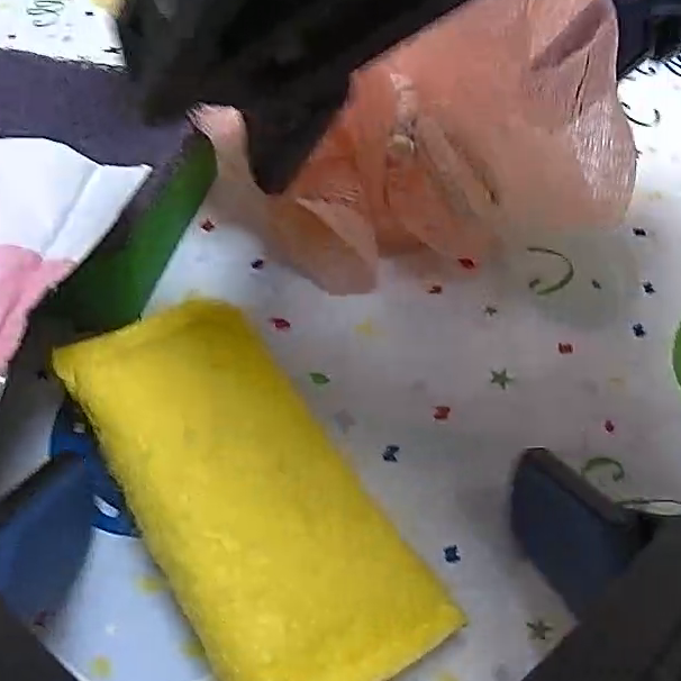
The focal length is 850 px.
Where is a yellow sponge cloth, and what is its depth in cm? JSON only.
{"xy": [301, 593], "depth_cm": 12.8}
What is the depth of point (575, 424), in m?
0.173
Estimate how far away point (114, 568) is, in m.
0.150
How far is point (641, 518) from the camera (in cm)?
10.1
